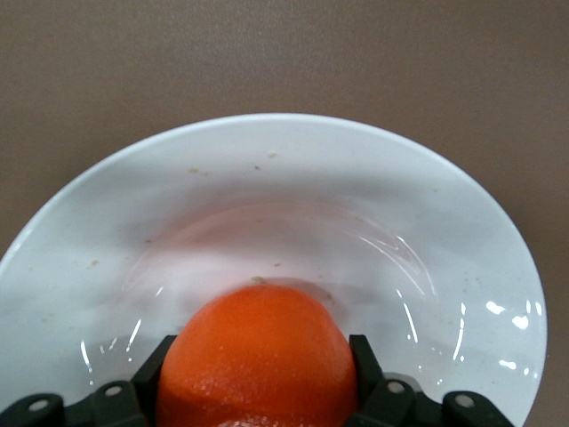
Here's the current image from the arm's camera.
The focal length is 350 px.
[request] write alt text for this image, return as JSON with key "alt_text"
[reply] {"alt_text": "Round orange object between black gripper fingers above a glossy white dish on a brown surface"}
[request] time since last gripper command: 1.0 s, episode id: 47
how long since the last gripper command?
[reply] It's been 1.0 s since the last gripper command.
[request] Depth to the orange seen at (256, 359), please.
[reply] 4.1 in
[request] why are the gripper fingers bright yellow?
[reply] They aren't, they're black.
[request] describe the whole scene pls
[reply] A wrist camera looks down at a shiny white dish on a plain brown surface. A round orange object sits between two black gripper fingers at the bottom of the frame. There are a few small specks on the dish and bright light reflections, mostly on its right side.
